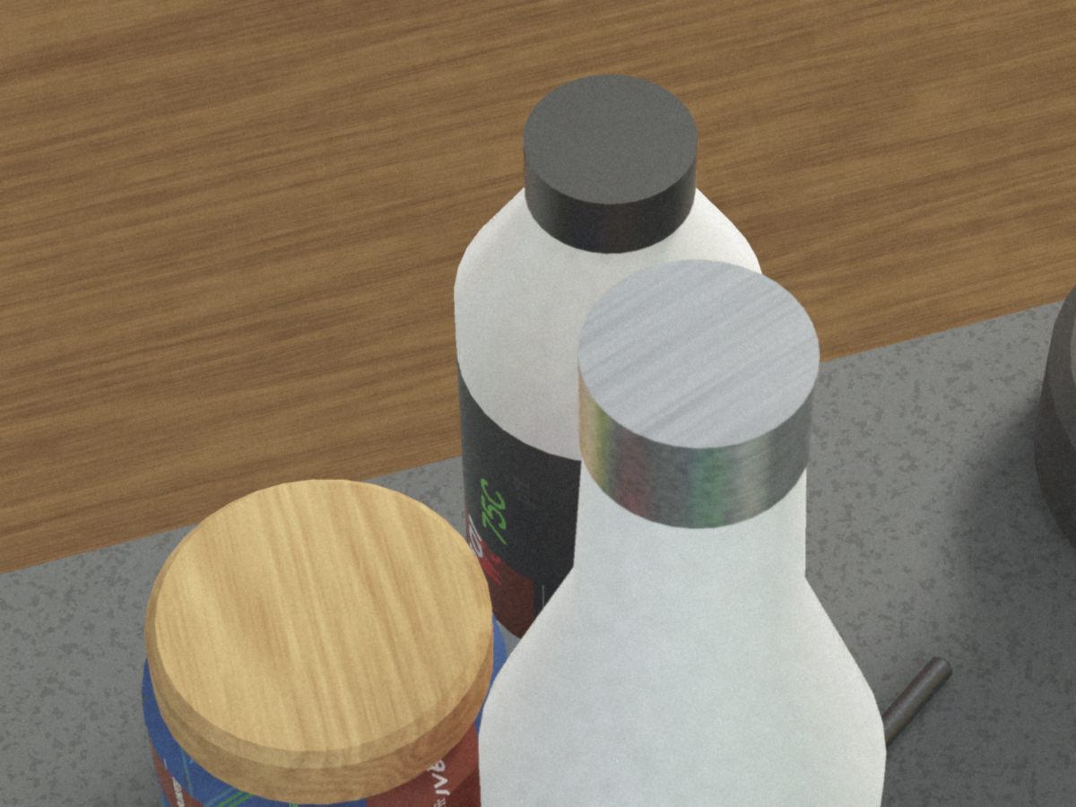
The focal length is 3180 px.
The range from the camera to the jar seen at x=319, y=655 is 513 millimetres.
The range from the camera to pixel x=608, y=88 is 551 millimetres.
Between pixel x=663, y=603 and the jar seen at x=319, y=655, the distance is 114 millimetres.
From the lens, pixel x=450, y=444 is about 1219 millimetres away.
Pixel x=367, y=728 sits 504 millimetres from the camera.
